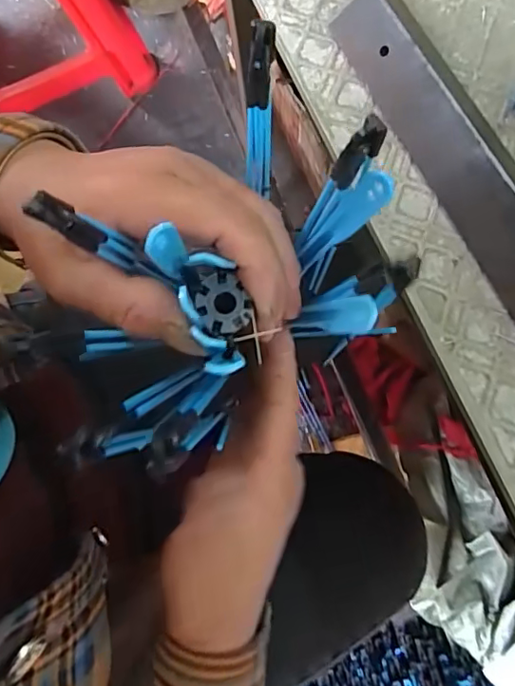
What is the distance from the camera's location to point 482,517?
2.835 ft

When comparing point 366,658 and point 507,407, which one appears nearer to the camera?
point 507,407

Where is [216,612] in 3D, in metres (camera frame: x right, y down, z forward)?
(-0.014, 0.100, 0.240)

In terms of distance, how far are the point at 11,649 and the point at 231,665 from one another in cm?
10.0

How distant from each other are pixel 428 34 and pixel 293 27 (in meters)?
0.080

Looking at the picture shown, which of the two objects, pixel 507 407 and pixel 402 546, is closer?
pixel 507 407

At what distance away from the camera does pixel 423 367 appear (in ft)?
3.202

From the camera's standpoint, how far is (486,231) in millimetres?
255

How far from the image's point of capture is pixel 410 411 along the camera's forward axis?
3.135ft

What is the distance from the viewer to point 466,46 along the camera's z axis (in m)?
0.273

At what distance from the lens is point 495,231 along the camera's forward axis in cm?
25.3

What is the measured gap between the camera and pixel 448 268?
26.4cm

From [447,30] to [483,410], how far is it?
0.697 ft

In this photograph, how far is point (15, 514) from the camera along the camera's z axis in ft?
0.862

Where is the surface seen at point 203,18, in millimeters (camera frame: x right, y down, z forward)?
(-108, -659, 966)

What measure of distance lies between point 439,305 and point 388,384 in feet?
2.439

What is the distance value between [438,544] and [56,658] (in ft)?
2.436

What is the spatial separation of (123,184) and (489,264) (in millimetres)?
182

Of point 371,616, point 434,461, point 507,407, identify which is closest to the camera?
point 507,407

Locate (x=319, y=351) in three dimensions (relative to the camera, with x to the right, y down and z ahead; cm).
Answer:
(12.1, 0.2, 101.7)

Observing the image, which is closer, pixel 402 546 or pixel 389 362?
pixel 402 546

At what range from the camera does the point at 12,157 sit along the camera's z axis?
225mm

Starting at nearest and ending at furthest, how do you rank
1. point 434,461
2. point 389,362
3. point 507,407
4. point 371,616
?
point 507,407 < point 371,616 < point 434,461 < point 389,362
